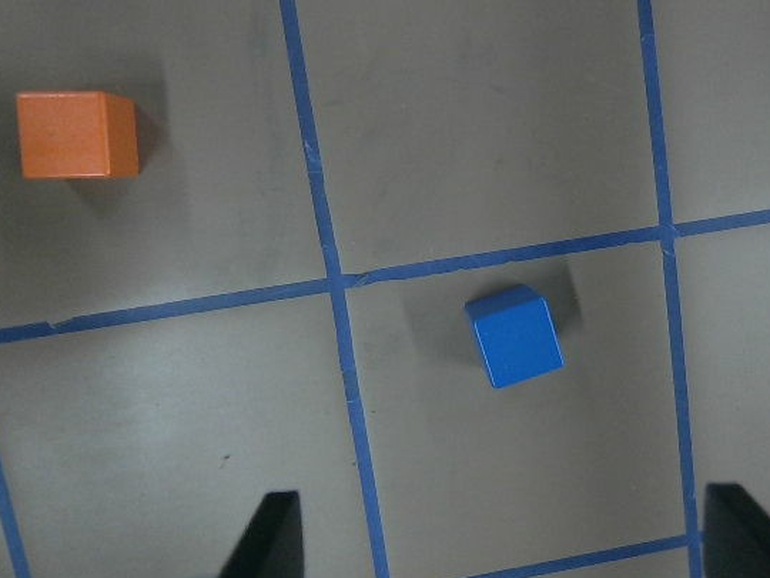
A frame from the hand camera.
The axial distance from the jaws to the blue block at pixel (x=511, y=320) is 26 centimetres.
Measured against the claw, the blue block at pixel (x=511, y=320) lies right.
